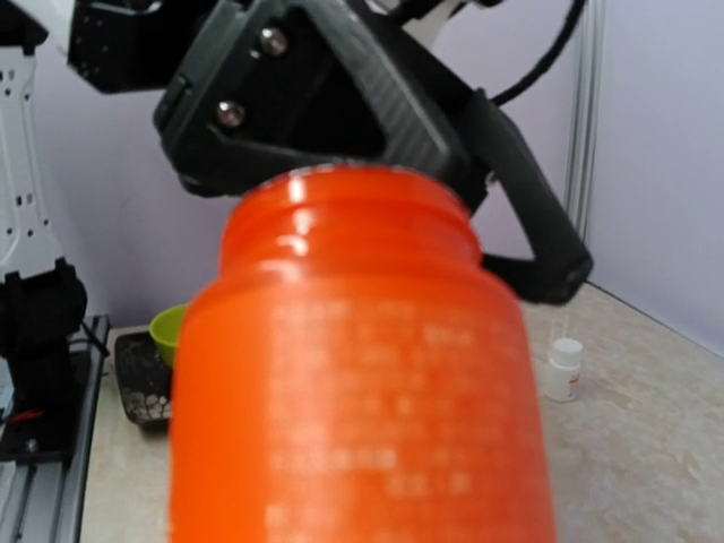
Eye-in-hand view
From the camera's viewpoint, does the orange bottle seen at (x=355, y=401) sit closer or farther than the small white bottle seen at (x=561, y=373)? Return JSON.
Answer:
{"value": "closer"}
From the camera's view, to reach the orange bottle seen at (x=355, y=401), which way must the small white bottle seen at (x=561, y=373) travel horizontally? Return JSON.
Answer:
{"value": "left"}
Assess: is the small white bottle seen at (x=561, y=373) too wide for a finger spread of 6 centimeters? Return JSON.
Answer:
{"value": false}
